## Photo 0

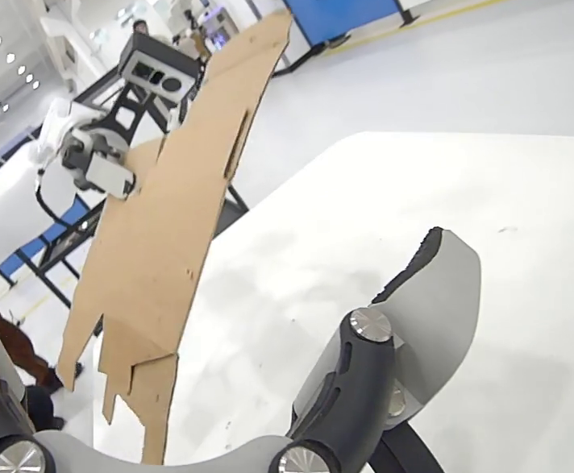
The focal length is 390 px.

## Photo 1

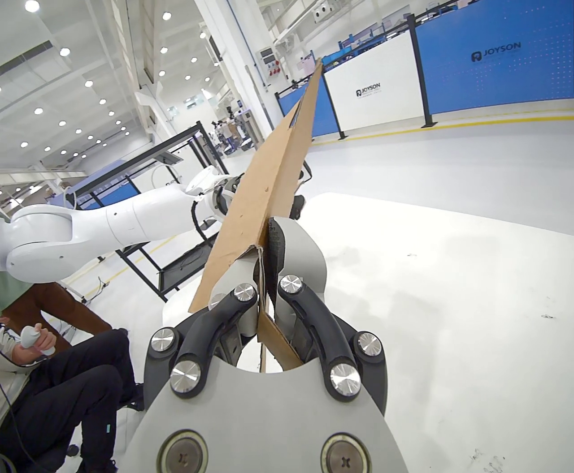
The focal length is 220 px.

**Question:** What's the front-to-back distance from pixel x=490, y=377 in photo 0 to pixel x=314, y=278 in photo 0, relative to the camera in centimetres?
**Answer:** 17.3 centimeters

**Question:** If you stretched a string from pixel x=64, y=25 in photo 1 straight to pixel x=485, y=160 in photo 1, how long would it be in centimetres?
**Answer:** 538.6 centimeters

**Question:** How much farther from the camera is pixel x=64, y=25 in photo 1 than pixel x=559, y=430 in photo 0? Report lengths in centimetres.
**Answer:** 244.2 centimeters

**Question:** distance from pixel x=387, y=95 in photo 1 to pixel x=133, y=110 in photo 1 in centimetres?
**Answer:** 542.9 centimeters

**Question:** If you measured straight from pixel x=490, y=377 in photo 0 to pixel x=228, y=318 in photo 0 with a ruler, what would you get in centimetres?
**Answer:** 28.9 centimeters

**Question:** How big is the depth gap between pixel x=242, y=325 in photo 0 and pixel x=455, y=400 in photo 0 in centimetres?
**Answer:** 17.4 centimeters

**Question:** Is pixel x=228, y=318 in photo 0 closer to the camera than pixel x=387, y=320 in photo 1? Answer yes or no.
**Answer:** No

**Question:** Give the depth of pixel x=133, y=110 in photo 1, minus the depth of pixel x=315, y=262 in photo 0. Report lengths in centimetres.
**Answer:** 447.0 centimeters

